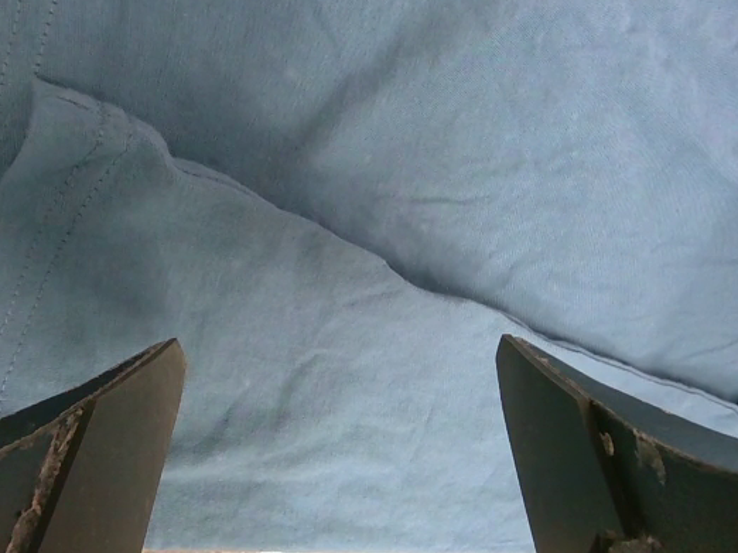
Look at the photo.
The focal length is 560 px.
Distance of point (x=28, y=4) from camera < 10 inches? yes
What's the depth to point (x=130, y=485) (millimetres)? The depth is 111 millimetres.
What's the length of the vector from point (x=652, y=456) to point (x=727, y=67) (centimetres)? Around 23.6 centimetres, point to point.
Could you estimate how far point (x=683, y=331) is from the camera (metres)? 0.302 metres from the camera.
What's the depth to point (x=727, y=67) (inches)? It's 9.7 inches away.
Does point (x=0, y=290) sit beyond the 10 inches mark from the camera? no
